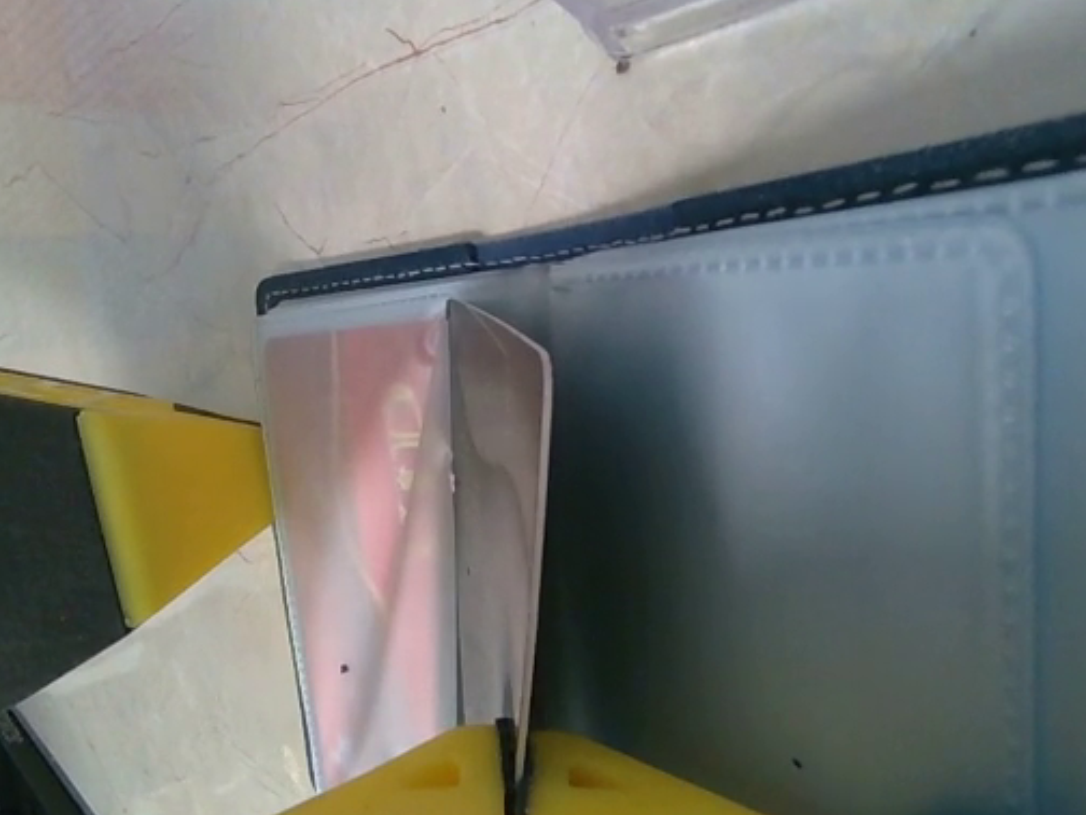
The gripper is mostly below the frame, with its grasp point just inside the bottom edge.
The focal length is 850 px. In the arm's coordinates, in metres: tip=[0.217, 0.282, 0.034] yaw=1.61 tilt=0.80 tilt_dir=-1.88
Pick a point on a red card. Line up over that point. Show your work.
Red card: at (380, 503)
Where the gripper would land: (630, 708)
Error right in the picture ≈ -0.047 m
Error up in the picture ≈ 0.019 m
Picture right, in the arm's axes = (cos(yaw), sin(yaw)) = (cos(1.61), sin(1.61)) = (-0.039, 0.999)
Picture up, in the arm's axes = (-sin(yaw), cos(yaw)) = (-0.999, -0.039)
Move = error right * picture right + error up * picture up = -0.047 * (-0.039, 0.999) + 0.019 * (-0.999, -0.039) = (-0.017, -0.048) m
New position = tip + move = (0.217, 0.282) + (-0.017, -0.048) = (0.200, 0.234) m
Distance to move = sqrt((-0.017)^2 + (-0.048)^2) = 0.051 m
Already lined up (within 0.02 m)? 0.051 >= 0.02, so no
